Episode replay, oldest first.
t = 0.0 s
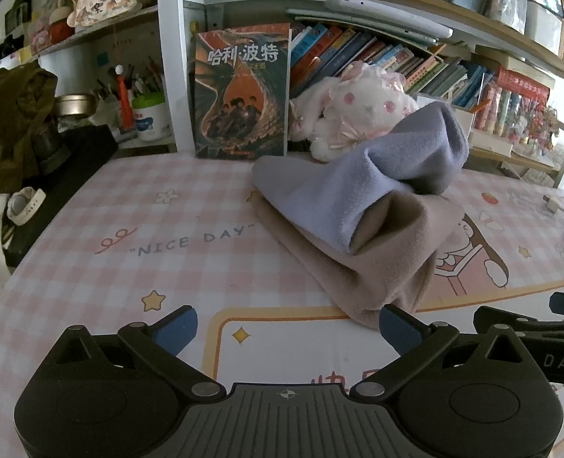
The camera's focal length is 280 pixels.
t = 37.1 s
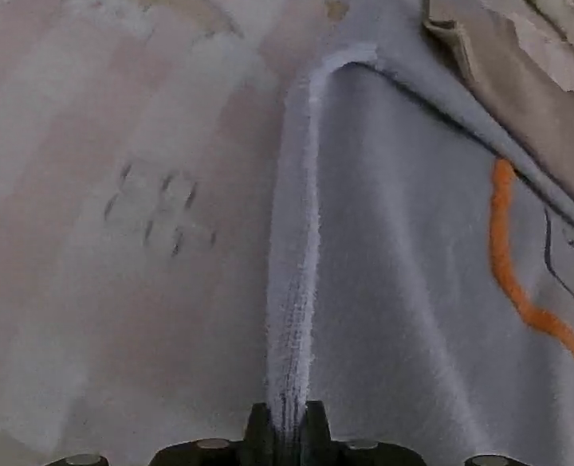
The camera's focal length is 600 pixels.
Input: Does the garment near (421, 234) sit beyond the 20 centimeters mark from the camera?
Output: Yes.
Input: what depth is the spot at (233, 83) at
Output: 25.6 centimeters.
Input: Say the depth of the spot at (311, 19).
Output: 31.5 centimeters.
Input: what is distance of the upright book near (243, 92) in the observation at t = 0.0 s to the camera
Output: 41.1 centimeters.
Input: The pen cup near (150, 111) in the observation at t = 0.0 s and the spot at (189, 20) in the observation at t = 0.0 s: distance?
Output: 22.2 centimeters.
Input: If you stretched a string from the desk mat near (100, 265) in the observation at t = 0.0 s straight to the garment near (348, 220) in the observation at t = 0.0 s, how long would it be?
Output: 28.1 centimeters.
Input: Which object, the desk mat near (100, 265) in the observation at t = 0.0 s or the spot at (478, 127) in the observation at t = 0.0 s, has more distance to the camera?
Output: The spot at (478, 127) in the observation at t = 0.0 s.
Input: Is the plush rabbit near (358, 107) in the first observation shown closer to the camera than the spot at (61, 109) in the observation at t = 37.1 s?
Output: No.
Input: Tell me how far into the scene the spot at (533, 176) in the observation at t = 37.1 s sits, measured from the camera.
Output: 31.8 centimeters.
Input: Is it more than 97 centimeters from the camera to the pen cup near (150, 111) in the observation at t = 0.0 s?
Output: No.
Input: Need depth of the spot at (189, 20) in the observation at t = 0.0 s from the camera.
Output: 45.9 centimeters.
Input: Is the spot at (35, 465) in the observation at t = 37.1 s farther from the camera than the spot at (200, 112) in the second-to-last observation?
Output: No.
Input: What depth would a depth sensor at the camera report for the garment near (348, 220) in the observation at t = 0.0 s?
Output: 21.4 centimeters.
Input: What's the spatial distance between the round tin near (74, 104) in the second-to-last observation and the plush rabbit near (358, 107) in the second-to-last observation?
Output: 59.3 centimeters.
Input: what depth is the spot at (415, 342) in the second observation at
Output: 20.2 centimeters.
